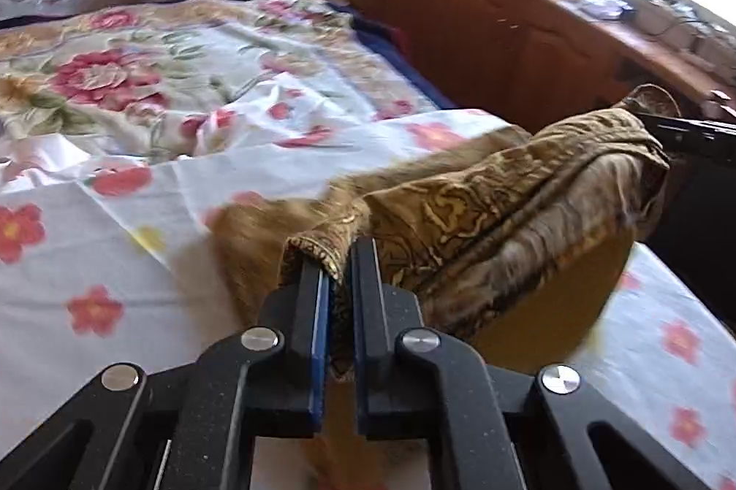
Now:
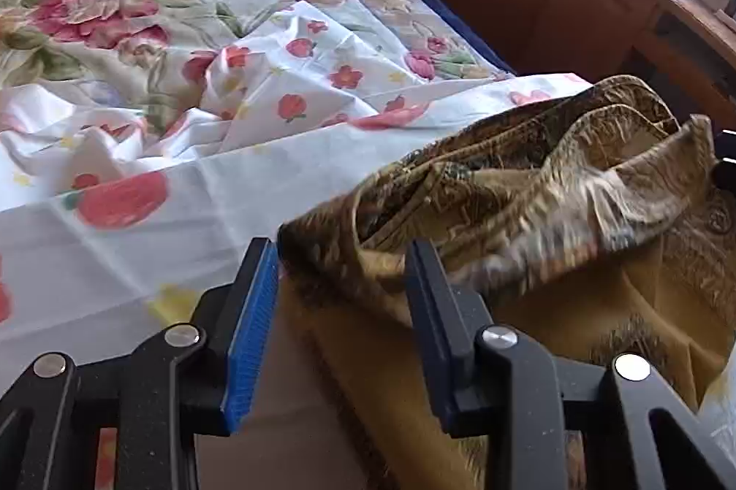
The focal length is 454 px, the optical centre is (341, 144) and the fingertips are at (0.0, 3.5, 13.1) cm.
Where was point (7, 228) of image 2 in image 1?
[47, 195]
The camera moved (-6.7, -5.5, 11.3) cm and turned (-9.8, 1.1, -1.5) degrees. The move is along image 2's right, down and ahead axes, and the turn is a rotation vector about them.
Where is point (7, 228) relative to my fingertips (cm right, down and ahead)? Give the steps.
Same point in image 1: (47, 195)
Lens distortion: large, but it mostly cancels out here
With the camera's turn undone = (47, 195) rotated by (9.8, -1.1, 1.5) degrees = (35, 109)
Shift in y = 109 - 228 = -119 px
Pixels from centre = 109 - 144 = -35 px
Depth = (focal length * move down - pixels from centre * move ahead) / shift = (454 * (-5.5) - (-35) * 11.3) / (-119) = (-2497 - (-395.5)) / (-119) = -2101.5 / (-119) = 17.7 cm
Right of the camera: about -16.6 cm
Down from the camera: about 4.2 cm
From the fingertips = (right, down, depth) - fingertips = (-16.6, 4.2, 17.7) - (0.0, 3.5, 13.1) = (-16.6, 0.7, 4.6) cm
Is that point where the fingertips would close? no
